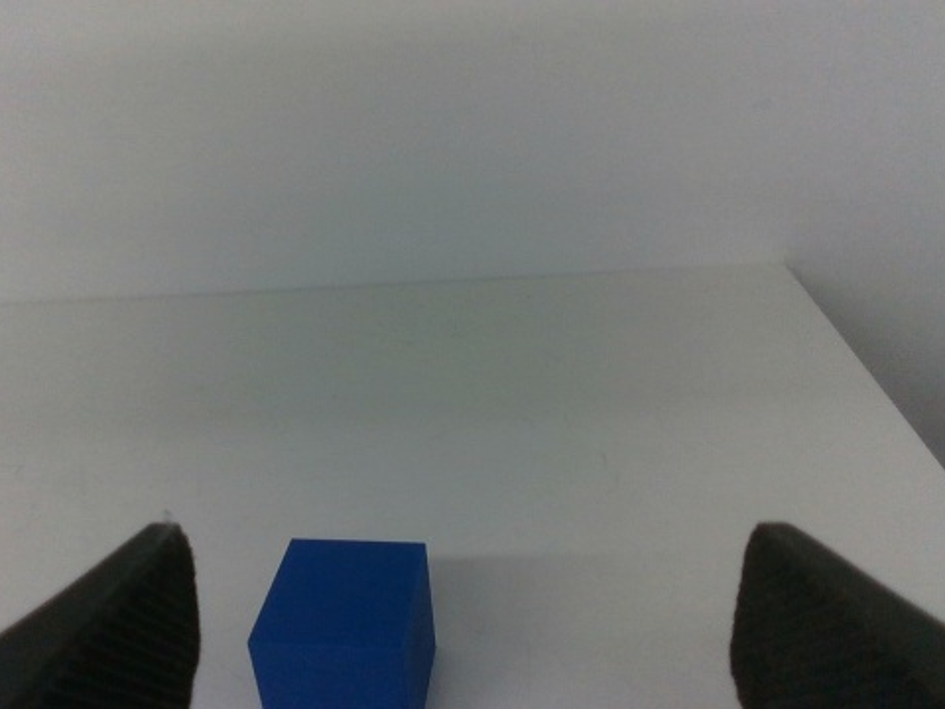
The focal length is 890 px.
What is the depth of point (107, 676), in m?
0.090
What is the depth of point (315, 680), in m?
0.283
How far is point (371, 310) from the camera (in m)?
0.604
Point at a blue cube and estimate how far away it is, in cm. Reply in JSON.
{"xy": [343, 641], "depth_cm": 27.7}
